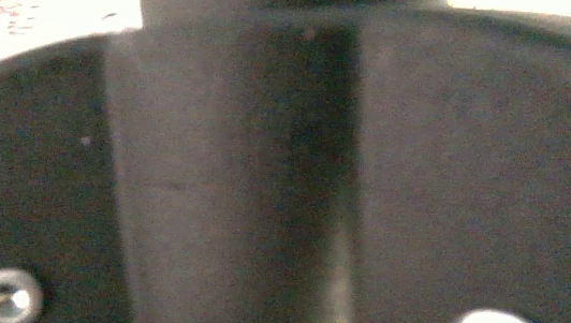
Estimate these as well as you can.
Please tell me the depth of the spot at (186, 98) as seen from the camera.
Approximately 2.0 inches.
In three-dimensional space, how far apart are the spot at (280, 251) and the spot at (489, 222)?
Approximately 0.9 inches.
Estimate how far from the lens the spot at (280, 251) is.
Approximately 2.1 inches.
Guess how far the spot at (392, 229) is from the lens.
Approximately 2.0 inches.
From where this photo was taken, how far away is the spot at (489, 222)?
Approximately 1.8 inches.
